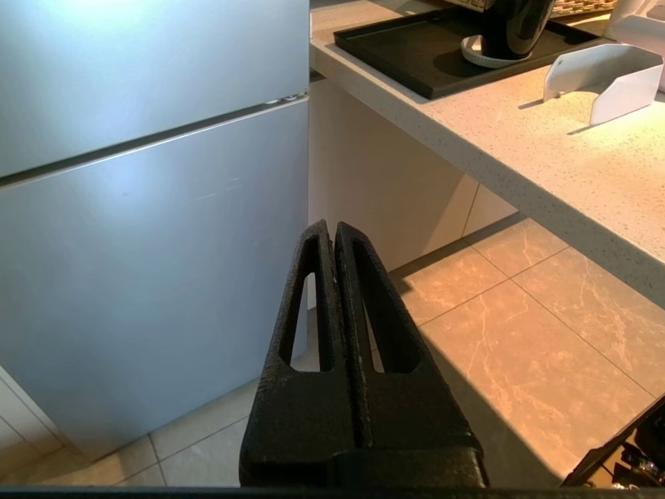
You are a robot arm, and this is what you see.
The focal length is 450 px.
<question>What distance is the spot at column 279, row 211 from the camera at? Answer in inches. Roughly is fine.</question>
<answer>34 inches</answer>
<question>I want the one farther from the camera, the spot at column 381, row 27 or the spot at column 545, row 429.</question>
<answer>the spot at column 545, row 429</answer>
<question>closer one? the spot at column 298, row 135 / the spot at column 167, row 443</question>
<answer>the spot at column 298, row 135</answer>
